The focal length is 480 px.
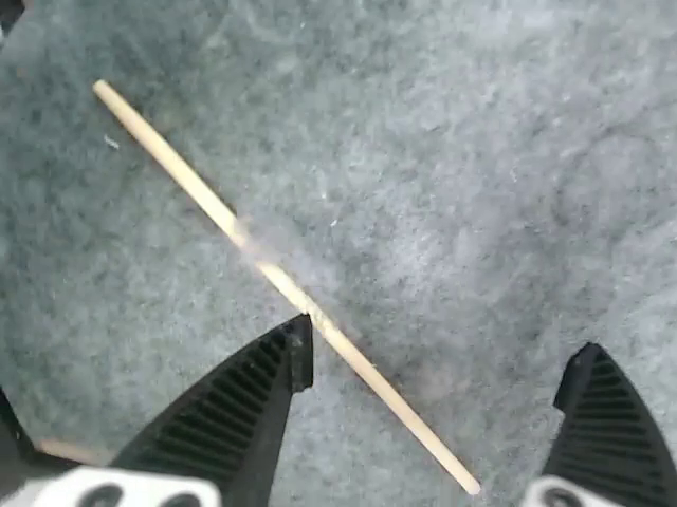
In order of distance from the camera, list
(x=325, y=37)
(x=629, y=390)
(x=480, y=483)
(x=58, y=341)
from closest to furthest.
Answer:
(x=629, y=390)
(x=325, y=37)
(x=58, y=341)
(x=480, y=483)

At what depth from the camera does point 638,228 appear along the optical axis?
0.162 metres

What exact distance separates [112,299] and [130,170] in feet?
0.142

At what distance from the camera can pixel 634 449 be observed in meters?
0.081

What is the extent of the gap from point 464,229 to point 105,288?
119mm

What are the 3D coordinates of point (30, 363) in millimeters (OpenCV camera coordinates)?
(-107, 37, 161)

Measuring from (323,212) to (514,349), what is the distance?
0.085 m

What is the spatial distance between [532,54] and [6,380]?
20.1 centimetres

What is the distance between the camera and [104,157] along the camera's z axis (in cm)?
14.3

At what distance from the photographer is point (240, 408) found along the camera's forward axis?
9.6cm

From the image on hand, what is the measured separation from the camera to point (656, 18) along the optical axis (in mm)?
142

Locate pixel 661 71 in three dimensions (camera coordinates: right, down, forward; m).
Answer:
(0.096, -0.056, 0.146)

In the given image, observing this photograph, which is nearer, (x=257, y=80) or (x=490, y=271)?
(x=257, y=80)

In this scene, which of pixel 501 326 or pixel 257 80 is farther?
pixel 501 326

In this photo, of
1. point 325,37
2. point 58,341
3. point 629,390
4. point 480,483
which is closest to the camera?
point 629,390

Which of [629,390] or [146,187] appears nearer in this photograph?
[629,390]

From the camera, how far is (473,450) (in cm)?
18.5

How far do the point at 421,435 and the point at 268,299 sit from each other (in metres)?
0.080

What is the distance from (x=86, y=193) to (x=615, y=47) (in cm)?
16.6

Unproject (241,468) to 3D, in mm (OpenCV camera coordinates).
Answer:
(-19, 38, 85)

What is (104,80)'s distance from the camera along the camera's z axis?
136mm

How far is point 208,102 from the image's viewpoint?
140mm

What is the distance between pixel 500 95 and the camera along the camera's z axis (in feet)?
0.476
